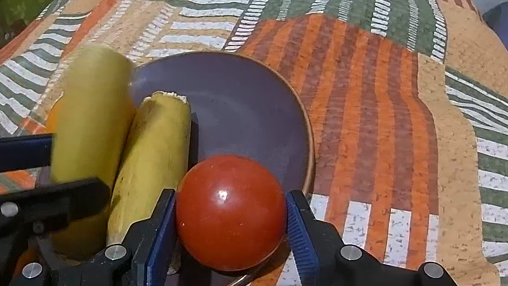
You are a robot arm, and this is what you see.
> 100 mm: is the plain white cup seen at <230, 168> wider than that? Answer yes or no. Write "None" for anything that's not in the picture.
None
